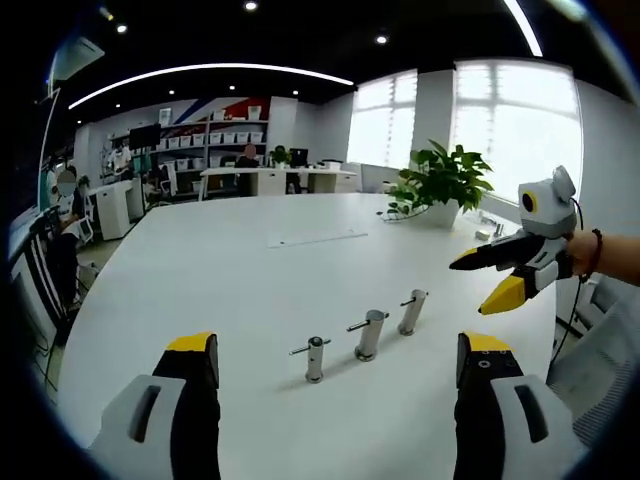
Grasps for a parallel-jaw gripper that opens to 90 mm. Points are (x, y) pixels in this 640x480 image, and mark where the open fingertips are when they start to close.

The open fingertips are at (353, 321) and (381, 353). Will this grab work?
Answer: Yes

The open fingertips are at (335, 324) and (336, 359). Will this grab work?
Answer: No

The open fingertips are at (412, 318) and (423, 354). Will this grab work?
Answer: No

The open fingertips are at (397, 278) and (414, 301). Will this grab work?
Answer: No

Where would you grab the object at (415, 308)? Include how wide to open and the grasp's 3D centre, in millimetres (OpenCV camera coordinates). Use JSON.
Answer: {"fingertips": [[401, 297], [419, 327]], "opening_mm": 64, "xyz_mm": [102, 89, 256]}

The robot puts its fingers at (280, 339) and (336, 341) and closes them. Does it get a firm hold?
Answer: No

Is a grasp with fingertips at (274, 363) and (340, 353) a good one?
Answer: Yes

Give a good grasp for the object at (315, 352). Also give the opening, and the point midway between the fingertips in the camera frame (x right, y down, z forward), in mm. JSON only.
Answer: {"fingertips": [[306, 343], [322, 381]], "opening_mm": 49, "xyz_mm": [-18, 112, 179]}

